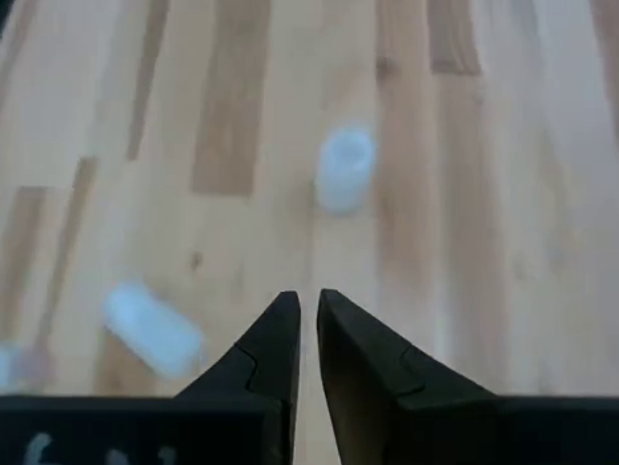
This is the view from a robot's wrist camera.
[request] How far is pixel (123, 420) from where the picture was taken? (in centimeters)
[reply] 3.4
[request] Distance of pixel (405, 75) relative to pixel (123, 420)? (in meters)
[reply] 0.356
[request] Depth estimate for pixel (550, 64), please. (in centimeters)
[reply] 35.6
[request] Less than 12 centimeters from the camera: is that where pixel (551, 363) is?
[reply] no
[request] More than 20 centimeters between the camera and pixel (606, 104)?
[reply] yes
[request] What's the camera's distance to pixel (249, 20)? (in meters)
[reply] 0.364
